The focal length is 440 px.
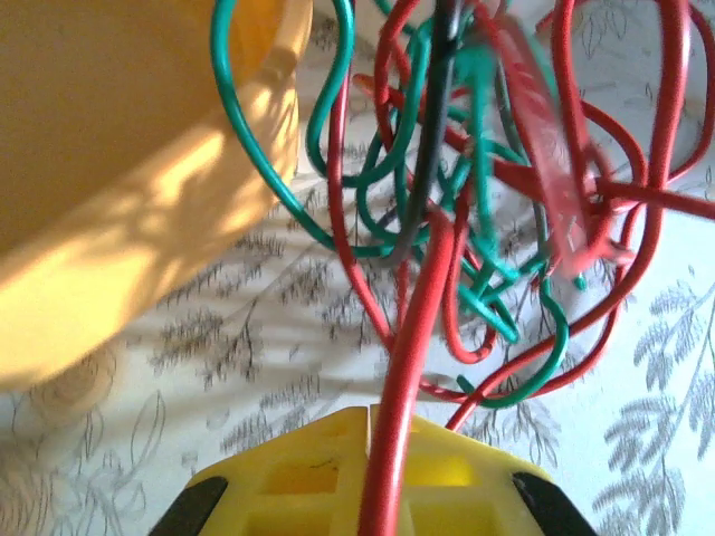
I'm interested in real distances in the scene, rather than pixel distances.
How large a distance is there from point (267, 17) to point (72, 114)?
0.091 m

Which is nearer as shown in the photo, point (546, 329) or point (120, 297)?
point (120, 297)

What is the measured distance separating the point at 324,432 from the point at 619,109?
0.163 m

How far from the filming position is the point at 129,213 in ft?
0.275

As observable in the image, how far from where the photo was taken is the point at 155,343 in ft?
0.446

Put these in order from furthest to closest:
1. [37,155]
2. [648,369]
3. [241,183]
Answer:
[37,155]
[648,369]
[241,183]

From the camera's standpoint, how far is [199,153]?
8.5 cm

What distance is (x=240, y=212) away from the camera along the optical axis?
0.127 m

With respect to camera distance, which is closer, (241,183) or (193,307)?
(241,183)

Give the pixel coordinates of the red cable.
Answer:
(422,324)

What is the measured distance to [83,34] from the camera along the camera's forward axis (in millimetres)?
174

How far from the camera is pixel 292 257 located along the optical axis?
14.5 centimetres

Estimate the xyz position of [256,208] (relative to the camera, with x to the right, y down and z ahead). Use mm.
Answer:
(-32, -19, 134)

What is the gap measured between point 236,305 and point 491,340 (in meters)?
0.081

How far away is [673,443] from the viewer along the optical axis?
12.5cm

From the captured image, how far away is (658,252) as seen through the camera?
0.145 meters

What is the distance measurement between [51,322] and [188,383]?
4.5 centimetres

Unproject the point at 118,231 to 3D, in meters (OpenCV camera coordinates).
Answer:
(-0.048, -0.007, 0.086)
